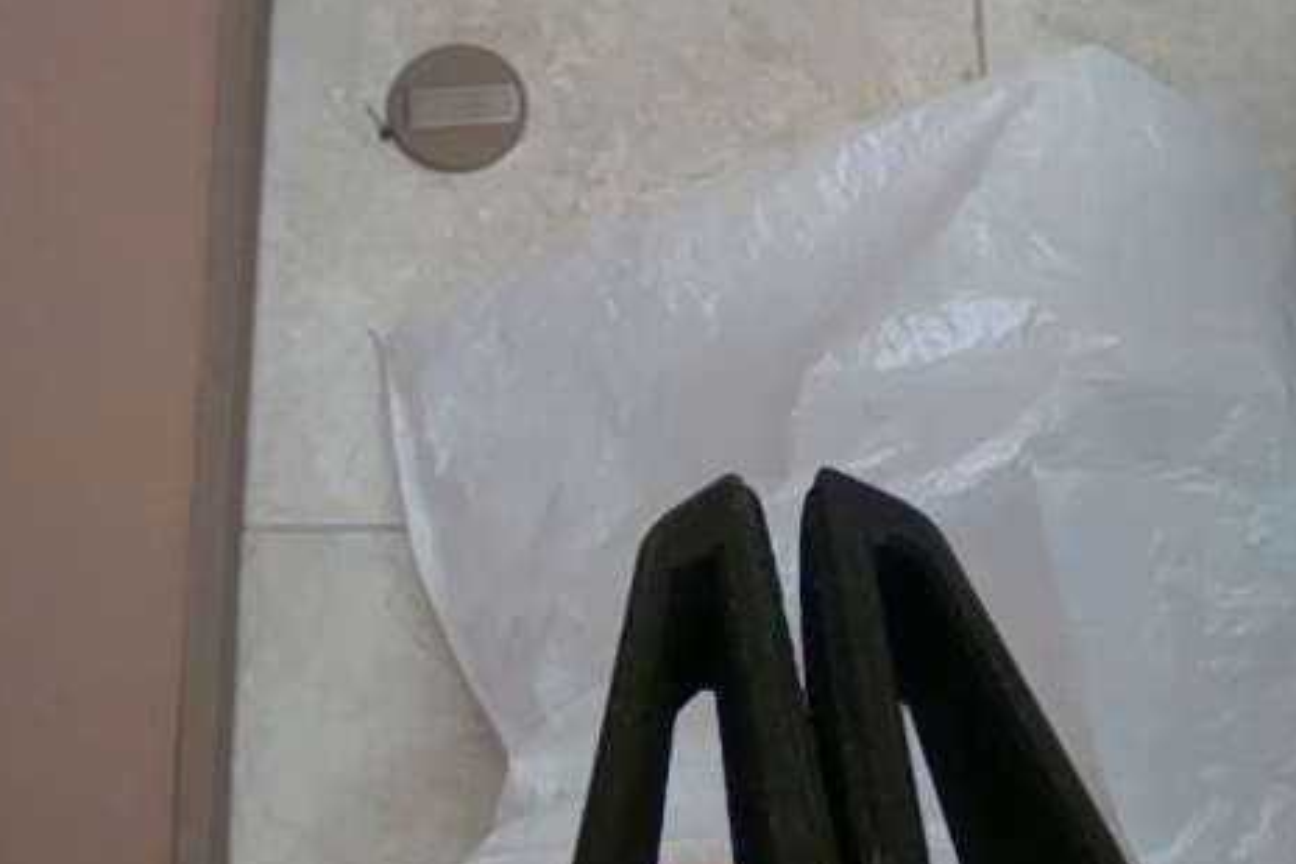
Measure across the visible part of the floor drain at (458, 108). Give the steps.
Physical span: about 5.8 cm
Opposite edges: (388, 108), (525, 108)
Span in pixels = 525 - 388 = 137 px
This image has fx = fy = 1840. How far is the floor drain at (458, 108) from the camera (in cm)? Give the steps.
Depth = focal length * physical span / span in pixels = 1840 * 5.8 / 137 = 77.9 cm
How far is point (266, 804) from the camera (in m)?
0.691
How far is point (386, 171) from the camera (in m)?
0.770
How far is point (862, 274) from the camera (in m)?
0.620
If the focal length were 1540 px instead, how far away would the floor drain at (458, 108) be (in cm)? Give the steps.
Depth = focal length * physical span / span in pixels = 1540 * 5.8 / 137 = 65.2 cm
